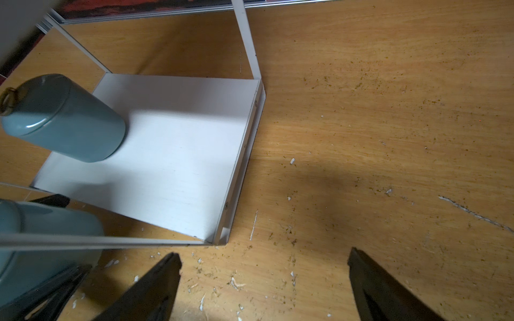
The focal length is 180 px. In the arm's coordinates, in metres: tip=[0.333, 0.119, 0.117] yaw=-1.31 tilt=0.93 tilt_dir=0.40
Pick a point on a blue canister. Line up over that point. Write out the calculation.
Blue canister: at (52, 114)
Where the gripper would land: (279, 256)
Error right in the image ≈ -0.208 m
Error up in the image ≈ 0.115 m
Image right, in the arm's axes = (cos(yaw), sin(yaw)) = (cos(-1.31), sin(-1.31)) = (0.258, -0.966)
Image up, in the arm's axes = (-sin(yaw), cos(yaw)) = (0.966, 0.258)
Move = error right * image right + error up * image up = -0.208 * (0.258, -0.966) + 0.115 * (0.966, 0.258) = (0.057, 0.231) m
New position = tip + move = (0.333, 0.119) + (0.057, 0.231) = (0.390, 0.350) m
Length of the move = sqrt(0.057^2 + 0.231^2) = 0.238 m
Lined up to begin with (within 0.02 m)? 0.238 >= 0.02, so no
